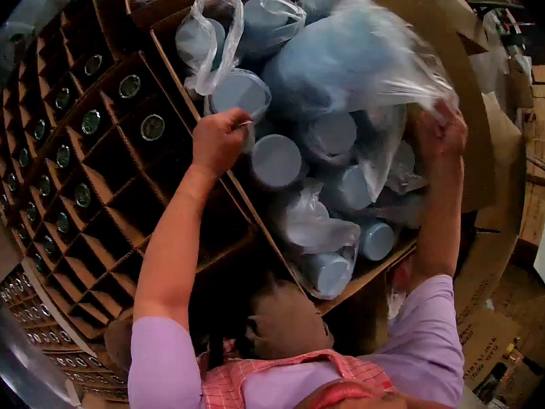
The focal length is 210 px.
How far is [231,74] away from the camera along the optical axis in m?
0.301

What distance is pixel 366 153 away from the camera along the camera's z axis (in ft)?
1.266

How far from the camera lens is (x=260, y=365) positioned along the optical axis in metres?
0.206

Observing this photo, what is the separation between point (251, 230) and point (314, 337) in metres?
0.223

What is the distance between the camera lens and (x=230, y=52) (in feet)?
0.807

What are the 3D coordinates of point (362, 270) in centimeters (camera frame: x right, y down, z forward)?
(21.3, 15.6, 45.1)

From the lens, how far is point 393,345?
0.680ft

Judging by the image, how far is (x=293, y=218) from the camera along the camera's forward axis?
14.61 inches

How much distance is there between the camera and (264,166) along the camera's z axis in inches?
13.76

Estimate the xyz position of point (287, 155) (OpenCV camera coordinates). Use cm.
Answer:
(2.6, -8.2, 34.8)

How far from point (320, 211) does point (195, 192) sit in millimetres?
219

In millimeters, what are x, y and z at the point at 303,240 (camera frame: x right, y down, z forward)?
(56, 65, 380)

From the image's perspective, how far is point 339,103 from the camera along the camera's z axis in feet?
0.929

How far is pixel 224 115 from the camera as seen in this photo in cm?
26.4

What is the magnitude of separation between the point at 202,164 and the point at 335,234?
0.262 metres

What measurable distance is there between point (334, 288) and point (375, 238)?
0.479ft
